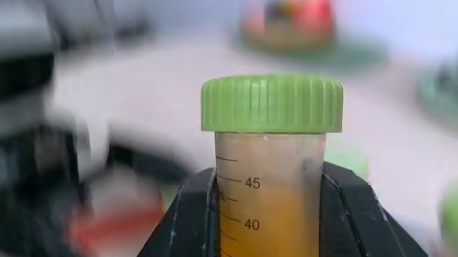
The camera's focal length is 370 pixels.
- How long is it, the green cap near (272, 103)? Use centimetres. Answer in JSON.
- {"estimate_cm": 3.4}
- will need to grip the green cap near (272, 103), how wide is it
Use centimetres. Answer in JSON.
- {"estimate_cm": 1.3}
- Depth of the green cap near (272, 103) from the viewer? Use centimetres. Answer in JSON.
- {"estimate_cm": 8.0}
